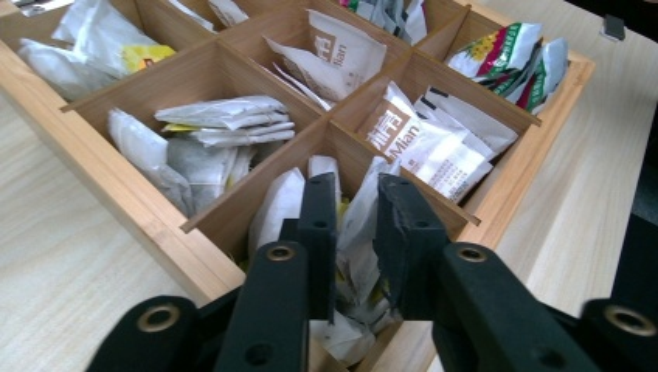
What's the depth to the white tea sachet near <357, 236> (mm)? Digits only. 106
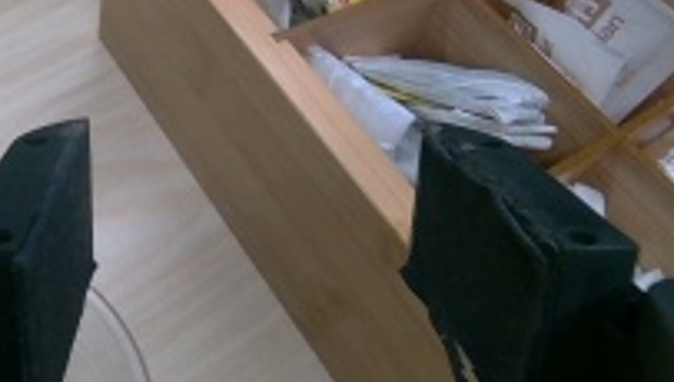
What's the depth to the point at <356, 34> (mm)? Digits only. 223
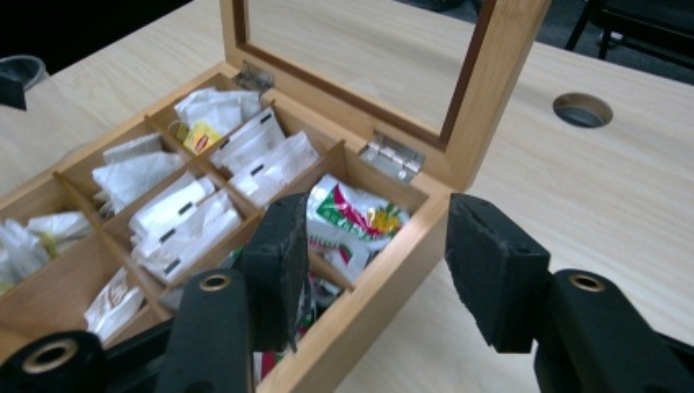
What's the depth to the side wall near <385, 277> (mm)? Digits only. 173
